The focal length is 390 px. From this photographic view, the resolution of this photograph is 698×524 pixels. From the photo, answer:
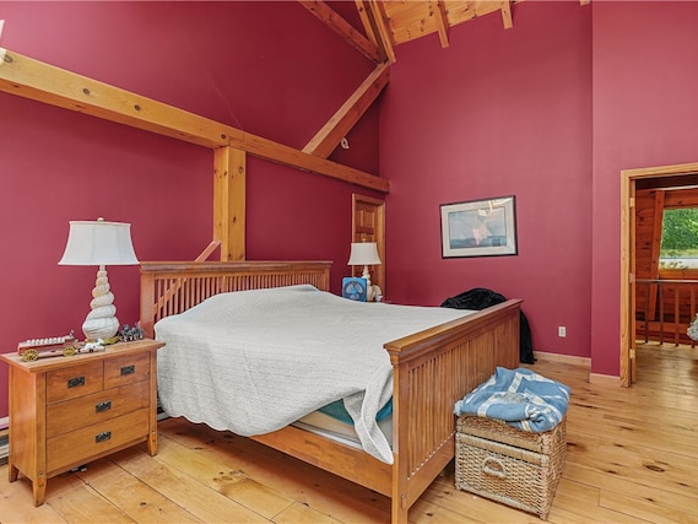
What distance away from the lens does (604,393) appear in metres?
3.17

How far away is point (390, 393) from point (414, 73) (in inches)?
191

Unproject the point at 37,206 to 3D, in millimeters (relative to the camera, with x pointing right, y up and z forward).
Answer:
(-1900, 337, 2459)

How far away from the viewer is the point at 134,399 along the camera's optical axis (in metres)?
2.20

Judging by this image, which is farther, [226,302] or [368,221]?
[368,221]

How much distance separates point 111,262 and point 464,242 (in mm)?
3768

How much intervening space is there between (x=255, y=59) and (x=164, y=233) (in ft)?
6.41

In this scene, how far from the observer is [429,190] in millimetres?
5037

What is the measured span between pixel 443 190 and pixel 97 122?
12.0ft

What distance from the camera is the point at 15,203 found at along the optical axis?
2.38 metres

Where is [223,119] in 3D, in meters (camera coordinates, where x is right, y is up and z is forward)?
(-1.11, 1.26, 3.52)

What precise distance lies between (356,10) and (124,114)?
3.68 m

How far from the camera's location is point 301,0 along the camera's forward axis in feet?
13.9

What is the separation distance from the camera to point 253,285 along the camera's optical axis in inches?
136

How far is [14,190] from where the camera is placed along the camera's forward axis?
237 centimetres

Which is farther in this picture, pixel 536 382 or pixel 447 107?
pixel 447 107

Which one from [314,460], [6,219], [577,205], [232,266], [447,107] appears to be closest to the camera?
[314,460]

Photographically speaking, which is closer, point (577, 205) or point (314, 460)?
point (314, 460)

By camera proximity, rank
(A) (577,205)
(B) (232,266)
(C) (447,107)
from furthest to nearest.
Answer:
(C) (447,107)
(A) (577,205)
(B) (232,266)

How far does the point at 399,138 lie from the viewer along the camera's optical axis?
532 centimetres

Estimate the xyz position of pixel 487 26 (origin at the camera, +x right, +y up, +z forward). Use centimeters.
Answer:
(166, 282, 463)

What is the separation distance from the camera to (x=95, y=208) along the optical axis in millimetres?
2697

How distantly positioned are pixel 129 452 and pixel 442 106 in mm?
4753
